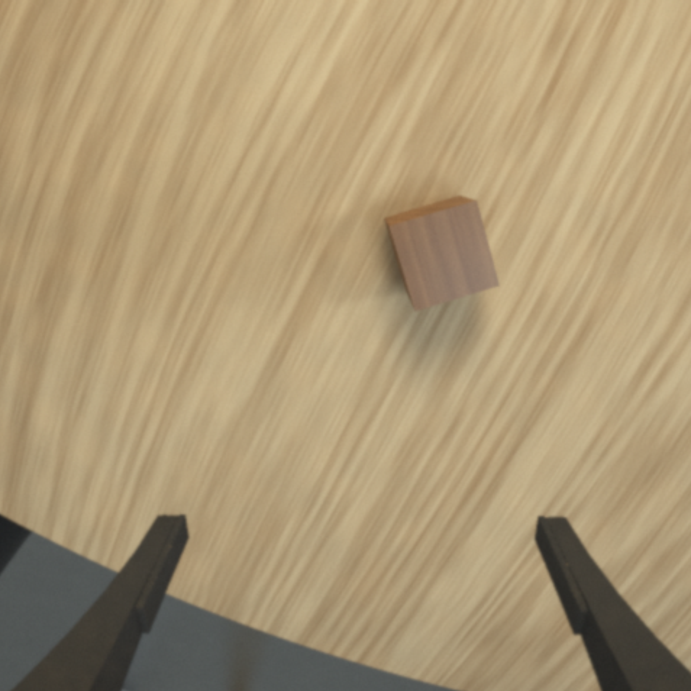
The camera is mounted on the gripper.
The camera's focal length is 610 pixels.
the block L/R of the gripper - Right
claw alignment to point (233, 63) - Left 45 millimetres, then up 108 millimetres
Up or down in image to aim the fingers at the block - Up
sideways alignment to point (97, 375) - Left 106 millimetres
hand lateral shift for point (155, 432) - Left 84 millimetres
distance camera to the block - 191 millimetres
